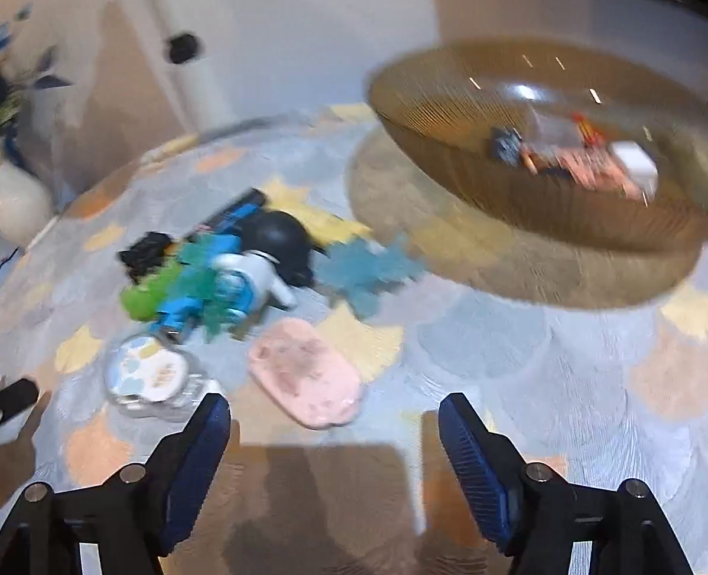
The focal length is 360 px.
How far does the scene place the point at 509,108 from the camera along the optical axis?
260 millimetres

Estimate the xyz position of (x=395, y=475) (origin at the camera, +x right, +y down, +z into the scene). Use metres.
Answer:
(0.016, 0.068, 0.120)

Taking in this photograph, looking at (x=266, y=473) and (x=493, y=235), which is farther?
(x=493, y=235)

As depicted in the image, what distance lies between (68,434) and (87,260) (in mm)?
189

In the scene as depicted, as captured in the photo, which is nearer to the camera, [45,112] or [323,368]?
[323,368]

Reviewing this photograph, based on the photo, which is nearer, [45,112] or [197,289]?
[197,289]

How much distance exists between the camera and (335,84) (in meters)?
0.368

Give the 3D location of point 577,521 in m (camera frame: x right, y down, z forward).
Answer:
(0.050, 0.050, 0.056)

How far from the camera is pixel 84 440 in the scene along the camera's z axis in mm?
149

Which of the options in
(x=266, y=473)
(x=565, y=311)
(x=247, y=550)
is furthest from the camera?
(x=565, y=311)

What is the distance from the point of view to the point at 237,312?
15.9 centimetres

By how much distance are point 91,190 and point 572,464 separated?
0.539 meters

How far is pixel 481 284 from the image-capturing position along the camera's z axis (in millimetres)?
171

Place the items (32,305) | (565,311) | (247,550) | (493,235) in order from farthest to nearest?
1. (32,305)
2. (493,235)
3. (565,311)
4. (247,550)

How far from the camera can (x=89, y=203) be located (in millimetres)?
358

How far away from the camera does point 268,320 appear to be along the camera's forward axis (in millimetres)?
183

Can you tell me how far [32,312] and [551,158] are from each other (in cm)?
44.9

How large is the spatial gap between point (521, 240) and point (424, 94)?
14.2cm

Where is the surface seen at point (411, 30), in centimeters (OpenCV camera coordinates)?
(6.5, -27.4, 31.5)

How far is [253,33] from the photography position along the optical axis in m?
0.321

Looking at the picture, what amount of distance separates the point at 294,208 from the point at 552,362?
0.585 feet

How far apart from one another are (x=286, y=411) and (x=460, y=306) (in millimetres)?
91

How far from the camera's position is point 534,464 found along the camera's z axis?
0.244 feet
